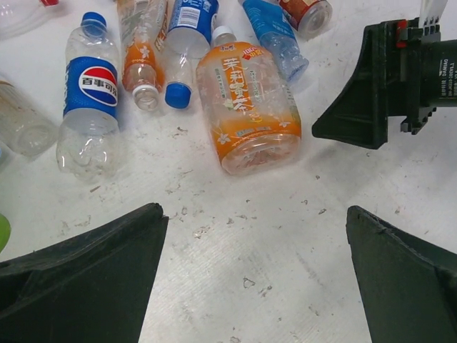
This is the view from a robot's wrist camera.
Q1. If the arm picks up objects in order from the right of the image to the left, which does it grab first, the orange bottle seen at 249,103 or the Pepsi bottle seen at 91,86?
A1. the orange bottle

Q2. Is the orange bottle seen at 249,103's center x pixel coordinate greater than the Pepsi bottle seen at 91,86's?
A2. yes

